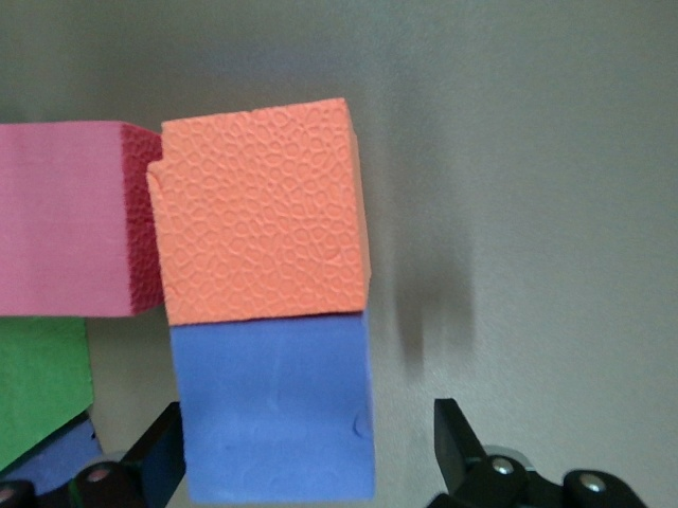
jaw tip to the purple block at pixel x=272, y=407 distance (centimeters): 4.6
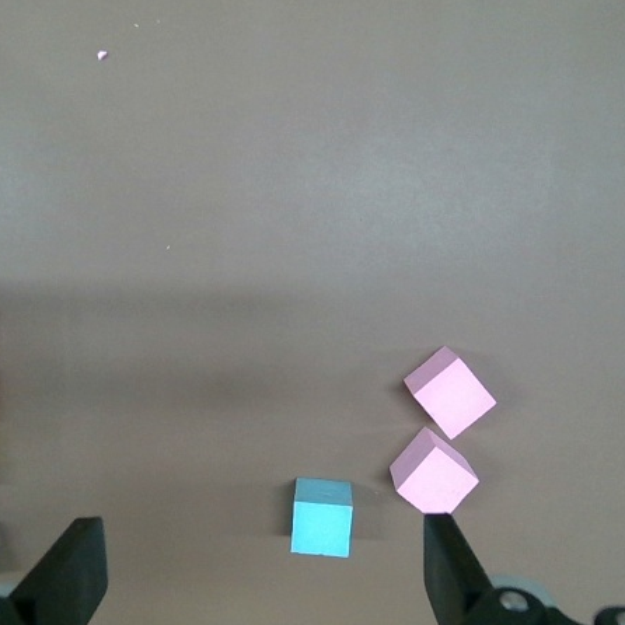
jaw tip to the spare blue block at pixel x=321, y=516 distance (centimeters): 42.5
